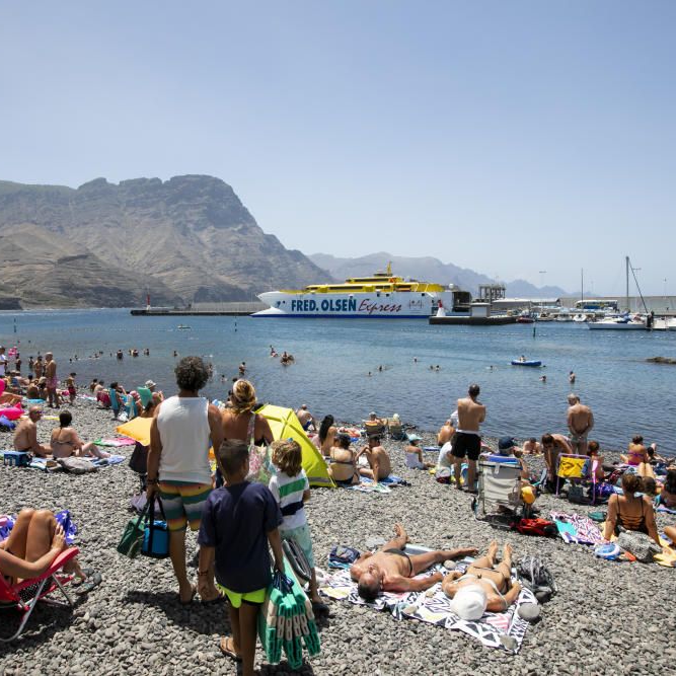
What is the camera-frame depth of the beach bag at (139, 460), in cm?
680.5
